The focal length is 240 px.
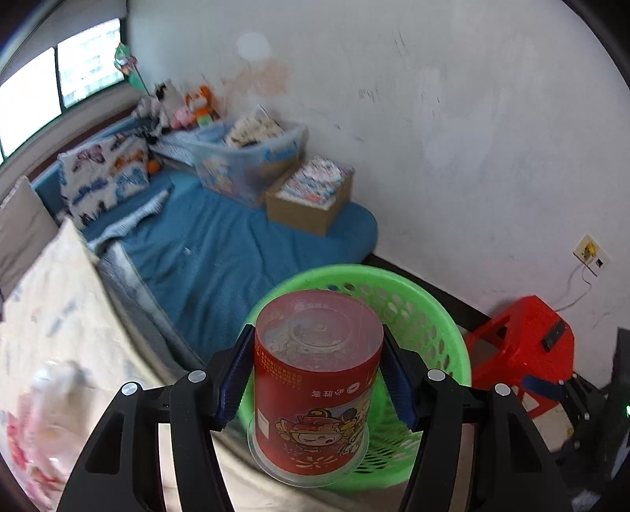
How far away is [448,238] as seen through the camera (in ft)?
2.471

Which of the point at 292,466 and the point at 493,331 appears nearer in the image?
the point at 292,466

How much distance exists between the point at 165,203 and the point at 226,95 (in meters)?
0.586

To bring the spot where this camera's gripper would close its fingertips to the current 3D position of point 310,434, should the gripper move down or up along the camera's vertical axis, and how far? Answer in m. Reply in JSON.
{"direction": "down", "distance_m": 0.037}

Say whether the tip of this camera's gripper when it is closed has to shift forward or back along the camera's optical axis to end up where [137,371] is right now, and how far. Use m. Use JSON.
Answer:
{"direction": "forward", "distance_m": 0.048}

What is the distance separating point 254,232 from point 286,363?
2.328 feet

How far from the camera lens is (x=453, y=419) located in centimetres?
5.2

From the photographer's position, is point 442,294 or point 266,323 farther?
point 442,294

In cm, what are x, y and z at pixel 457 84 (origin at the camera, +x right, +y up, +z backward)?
(38.3, 49.1, -41.8)

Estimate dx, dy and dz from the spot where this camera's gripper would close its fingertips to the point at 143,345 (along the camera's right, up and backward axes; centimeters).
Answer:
(-18.9, -5.0, -8.0)

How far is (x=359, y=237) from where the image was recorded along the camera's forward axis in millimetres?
793

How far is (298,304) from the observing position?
115mm

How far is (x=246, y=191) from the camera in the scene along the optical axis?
0.792m

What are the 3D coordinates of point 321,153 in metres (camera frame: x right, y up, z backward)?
(0.030, 0.435, -0.847)

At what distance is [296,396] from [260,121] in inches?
34.51

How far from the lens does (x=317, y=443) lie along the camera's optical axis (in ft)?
0.294

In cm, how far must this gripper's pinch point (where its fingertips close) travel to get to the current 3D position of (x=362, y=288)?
21.2

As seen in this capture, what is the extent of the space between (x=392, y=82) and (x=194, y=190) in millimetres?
874

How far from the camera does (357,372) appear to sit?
0.271ft

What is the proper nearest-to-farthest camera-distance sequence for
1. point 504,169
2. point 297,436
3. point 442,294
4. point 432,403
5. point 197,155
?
point 432,403 < point 297,436 < point 504,169 < point 197,155 < point 442,294

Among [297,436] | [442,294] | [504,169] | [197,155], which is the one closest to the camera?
[297,436]

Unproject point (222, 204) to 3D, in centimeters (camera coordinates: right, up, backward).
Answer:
(-34.7, 23.9, -85.2)

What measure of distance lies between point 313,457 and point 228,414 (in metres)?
0.058

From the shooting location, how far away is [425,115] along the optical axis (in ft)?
1.779

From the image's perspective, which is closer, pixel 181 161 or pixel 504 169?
pixel 504 169

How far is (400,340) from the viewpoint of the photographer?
35.1cm

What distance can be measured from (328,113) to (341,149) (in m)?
0.143
